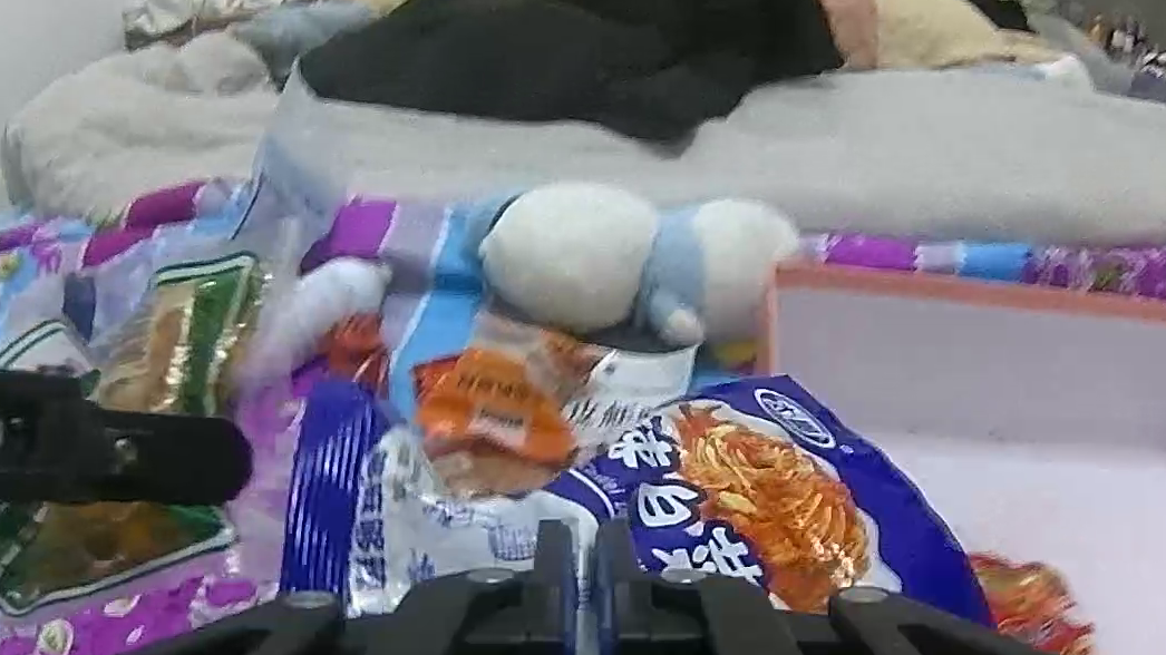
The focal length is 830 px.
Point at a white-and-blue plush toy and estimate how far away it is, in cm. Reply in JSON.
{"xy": [575, 256], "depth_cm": 55.9}
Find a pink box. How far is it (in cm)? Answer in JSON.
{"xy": [1139, 448], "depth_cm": 48.7}
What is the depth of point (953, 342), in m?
0.48
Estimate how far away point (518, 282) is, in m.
0.58
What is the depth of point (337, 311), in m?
0.59
